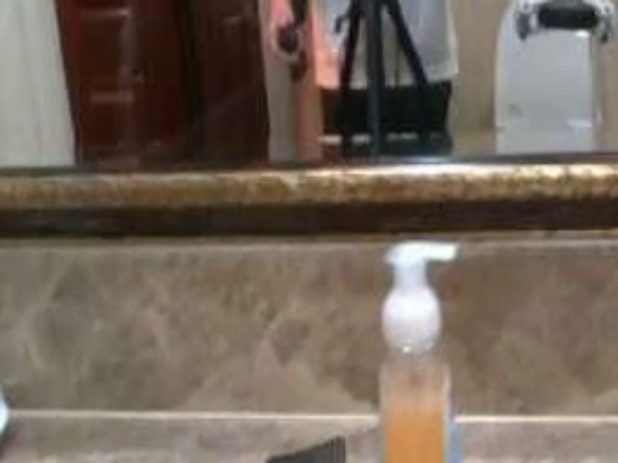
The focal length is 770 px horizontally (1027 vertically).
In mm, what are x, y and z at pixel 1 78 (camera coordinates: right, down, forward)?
(-428, -166, 1220)

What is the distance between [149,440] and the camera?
2.247 ft

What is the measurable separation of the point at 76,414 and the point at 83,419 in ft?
0.04

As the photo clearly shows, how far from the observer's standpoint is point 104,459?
26.55 inches

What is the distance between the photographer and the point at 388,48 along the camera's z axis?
1.58 metres

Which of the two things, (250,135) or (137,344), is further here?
(250,135)

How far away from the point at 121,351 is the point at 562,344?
0.38 meters

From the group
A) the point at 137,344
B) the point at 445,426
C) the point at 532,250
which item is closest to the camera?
the point at 445,426

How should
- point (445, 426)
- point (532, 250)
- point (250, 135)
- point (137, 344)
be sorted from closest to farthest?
point (445, 426), point (532, 250), point (137, 344), point (250, 135)

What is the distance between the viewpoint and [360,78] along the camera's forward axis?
5.312ft

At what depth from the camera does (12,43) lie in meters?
1.24

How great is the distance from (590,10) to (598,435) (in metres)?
0.47

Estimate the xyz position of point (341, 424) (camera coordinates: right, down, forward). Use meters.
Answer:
(0.030, 0.121, 0.654)

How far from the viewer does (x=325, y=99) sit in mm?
1683

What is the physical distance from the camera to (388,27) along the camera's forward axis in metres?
1.57

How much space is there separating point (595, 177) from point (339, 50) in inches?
44.43

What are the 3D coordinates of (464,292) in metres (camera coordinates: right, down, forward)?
(0.126, 0.037, 0.612)

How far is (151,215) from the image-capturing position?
68.7cm

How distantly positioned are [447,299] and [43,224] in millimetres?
351

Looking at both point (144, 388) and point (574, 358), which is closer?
point (574, 358)

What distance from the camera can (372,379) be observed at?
2.126ft

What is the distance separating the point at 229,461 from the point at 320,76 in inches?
43.52

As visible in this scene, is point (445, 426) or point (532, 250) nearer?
point (445, 426)
